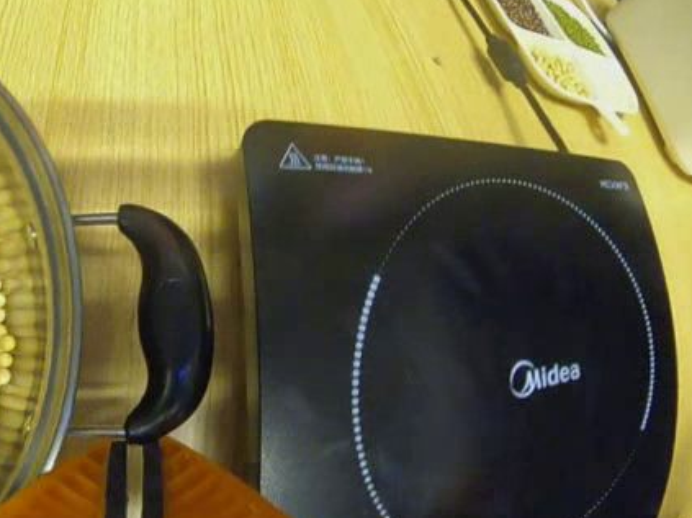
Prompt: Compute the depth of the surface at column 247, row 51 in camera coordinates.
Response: 28.6 cm

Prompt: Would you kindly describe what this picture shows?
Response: A black Midea induction cooktop sits on a light wooden table, with a black-handled glass lid or pot at the left and a divided dish of beans or grains at the top right.

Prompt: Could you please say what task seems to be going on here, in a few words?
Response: Handling cookware, apparently for cooking

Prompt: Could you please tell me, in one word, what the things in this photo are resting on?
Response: Table

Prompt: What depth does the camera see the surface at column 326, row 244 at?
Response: 19.7 cm

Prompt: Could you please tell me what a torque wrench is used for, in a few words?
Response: Tightening bolts to a set torque

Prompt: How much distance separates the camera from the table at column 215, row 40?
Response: 28.0 cm

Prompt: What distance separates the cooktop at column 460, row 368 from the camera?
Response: 20.5 cm

